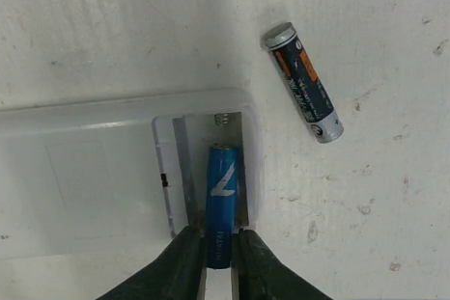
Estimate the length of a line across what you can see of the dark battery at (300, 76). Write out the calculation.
Actual size ≈ 4.2 cm
Edge pixels: (275, 28), (333, 139)
Size in the image = √((333 - 275)² + (139 - 28)²) = 125 px
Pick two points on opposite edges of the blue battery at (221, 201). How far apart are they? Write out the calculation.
Actual size ≈ 4.3 cm
Edge pixels: (219, 268), (223, 146)
Size in the image = √((223 - 219)² + (268 - 146)²) = 122 px
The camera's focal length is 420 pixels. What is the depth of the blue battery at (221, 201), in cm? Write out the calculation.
Distance = focal length × actual size / size in the image = 420 × 4.3 / 122 = 14.8 cm
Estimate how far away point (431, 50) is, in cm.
14.0
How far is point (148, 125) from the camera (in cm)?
13.2
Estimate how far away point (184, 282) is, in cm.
10.2
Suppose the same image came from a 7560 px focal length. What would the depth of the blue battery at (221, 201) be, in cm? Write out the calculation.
Distance = focal length × actual size / size in the image = 7560 × 4.3 / 122 = 266.5 cm
